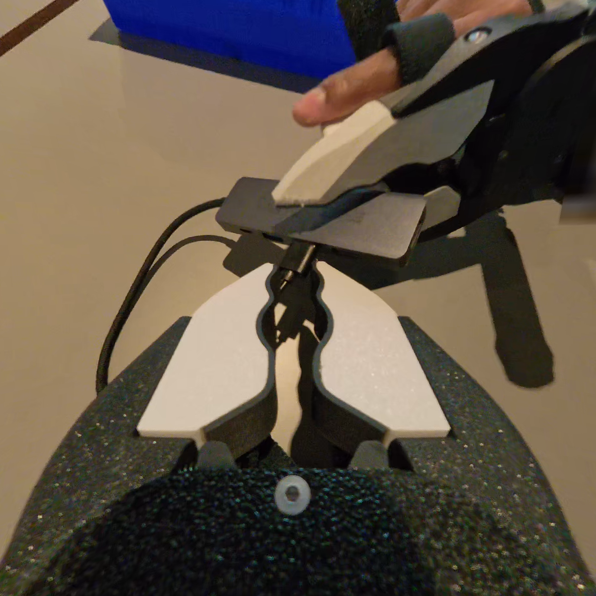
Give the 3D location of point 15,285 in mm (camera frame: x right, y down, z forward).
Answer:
(-176, -8, 184)

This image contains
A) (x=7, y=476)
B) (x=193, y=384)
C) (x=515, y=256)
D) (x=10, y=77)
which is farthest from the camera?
(x=10, y=77)

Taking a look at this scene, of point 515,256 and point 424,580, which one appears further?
point 515,256

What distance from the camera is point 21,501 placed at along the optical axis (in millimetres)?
144

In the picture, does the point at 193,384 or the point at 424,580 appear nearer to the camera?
the point at 424,580

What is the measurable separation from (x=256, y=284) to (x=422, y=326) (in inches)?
5.15

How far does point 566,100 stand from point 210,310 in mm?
163

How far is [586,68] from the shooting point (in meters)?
0.112

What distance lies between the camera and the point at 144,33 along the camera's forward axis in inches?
11.40

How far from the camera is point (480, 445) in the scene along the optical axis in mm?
63

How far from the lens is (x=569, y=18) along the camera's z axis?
0.100m

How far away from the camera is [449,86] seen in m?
0.105

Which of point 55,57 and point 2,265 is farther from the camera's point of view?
point 55,57

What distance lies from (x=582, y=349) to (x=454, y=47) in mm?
203

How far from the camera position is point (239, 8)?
0.248 metres

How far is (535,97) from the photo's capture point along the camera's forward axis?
0.115 m

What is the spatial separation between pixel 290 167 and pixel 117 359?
18.5cm

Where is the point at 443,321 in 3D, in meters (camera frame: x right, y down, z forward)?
(0.096, 0.015, 0.199)

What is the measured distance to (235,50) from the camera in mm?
283

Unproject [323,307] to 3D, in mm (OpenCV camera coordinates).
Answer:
(8, 3, 100)

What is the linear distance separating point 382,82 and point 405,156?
0.101 ft

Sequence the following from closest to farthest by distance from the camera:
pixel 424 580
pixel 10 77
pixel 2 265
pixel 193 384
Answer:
pixel 424 580
pixel 193 384
pixel 2 265
pixel 10 77

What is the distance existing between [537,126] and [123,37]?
369mm
